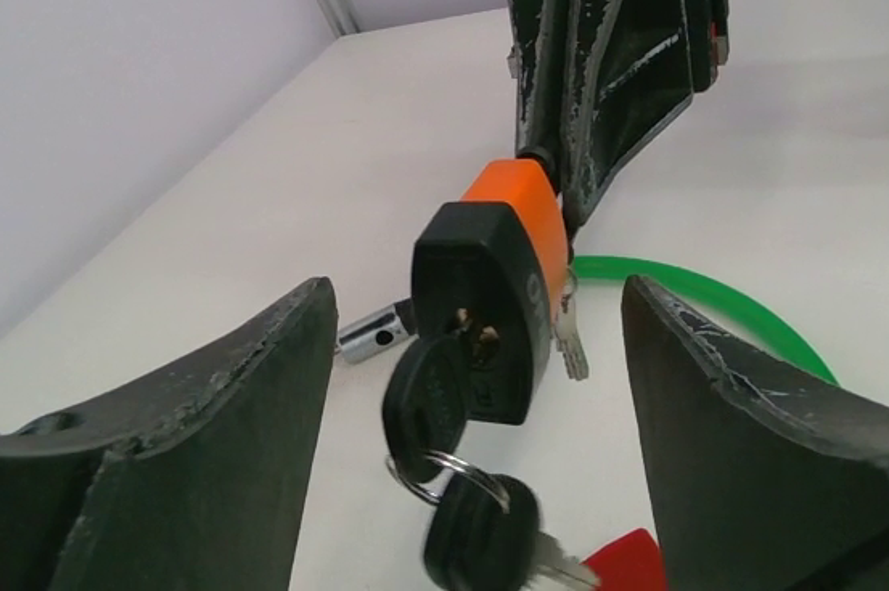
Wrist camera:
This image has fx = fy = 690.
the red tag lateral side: Right.
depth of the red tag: 24.9cm.
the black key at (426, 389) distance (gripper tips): 3.7cm.
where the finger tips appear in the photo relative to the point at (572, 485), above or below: Above.
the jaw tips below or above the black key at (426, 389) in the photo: Above.
